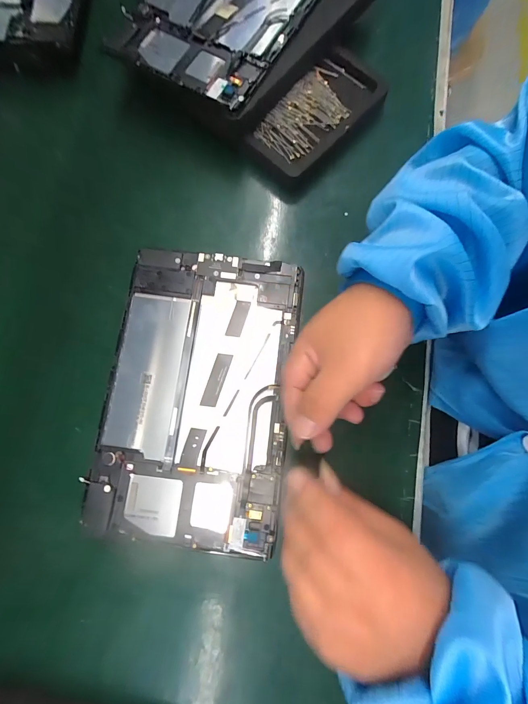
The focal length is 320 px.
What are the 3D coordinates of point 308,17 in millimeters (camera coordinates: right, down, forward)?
(43, -327, 313)

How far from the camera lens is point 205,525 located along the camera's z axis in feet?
0.81

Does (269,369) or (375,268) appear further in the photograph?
(269,369)

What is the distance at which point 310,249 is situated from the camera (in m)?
0.31

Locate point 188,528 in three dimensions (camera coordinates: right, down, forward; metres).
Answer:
(-0.058, 0.136, 0.246)

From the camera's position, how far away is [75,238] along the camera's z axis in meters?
0.33

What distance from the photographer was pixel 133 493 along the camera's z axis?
0.824ft

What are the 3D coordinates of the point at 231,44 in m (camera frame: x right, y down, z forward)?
(-0.031, -0.286, 0.298)

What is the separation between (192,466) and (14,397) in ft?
0.57

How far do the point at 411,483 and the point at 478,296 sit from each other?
0.527 feet

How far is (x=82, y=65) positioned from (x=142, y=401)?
0.35 m

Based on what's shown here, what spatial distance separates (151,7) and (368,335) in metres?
0.38

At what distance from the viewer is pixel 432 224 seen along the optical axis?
0.18 meters

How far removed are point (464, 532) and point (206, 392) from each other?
226mm

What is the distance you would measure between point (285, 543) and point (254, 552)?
0.08 metres

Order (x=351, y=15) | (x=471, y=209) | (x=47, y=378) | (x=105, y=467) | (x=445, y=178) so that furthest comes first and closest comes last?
(x=351, y=15) > (x=47, y=378) > (x=105, y=467) > (x=445, y=178) > (x=471, y=209)

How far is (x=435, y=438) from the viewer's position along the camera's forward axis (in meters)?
0.32

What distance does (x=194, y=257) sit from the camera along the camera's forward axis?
29.0cm

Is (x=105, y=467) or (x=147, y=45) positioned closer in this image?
(x=105, y=467)

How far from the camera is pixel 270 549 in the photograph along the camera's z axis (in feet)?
0.79

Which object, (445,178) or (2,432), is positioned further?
(2,432)

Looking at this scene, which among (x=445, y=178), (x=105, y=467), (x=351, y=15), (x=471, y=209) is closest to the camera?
(x=471, y=209)

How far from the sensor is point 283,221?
1.030ft
